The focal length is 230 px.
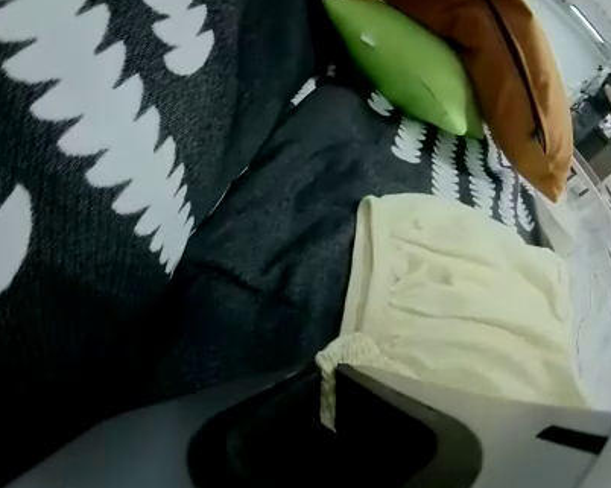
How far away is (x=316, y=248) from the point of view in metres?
0.199

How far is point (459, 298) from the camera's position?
0.182 meters

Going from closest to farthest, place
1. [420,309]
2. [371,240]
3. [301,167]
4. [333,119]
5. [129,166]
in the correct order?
[129,166], [420,309], [371,240], [301,167], [333,119]

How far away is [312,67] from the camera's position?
0.990 feet

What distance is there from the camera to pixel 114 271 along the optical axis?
0.099 m

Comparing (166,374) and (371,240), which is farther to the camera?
(371,240)

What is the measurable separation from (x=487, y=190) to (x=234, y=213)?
347mm

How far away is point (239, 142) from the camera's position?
7.44 inches

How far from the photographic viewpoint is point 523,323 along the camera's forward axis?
0.179 metres

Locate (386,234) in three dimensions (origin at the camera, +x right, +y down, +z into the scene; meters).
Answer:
(0.075, -0.009, 0.205)

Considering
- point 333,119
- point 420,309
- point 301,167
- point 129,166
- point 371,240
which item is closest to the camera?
point 129,166

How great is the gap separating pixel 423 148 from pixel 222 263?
12.76 inches

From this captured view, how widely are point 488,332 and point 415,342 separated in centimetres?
8.2

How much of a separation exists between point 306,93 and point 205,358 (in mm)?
351

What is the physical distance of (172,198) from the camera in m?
0.130

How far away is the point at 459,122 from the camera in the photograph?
10.11 inches

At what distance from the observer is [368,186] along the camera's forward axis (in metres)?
0.243

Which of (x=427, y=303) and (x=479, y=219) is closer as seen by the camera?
(x=427, y=303)

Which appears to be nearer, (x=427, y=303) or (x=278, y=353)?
(x=278, y=353)

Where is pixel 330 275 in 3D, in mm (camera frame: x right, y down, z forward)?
(21, 27, 190)

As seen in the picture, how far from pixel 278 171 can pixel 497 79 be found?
0.302m

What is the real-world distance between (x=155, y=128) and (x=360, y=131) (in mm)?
269

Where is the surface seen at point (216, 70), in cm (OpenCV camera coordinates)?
(-6.0, -11.4, 12.8)
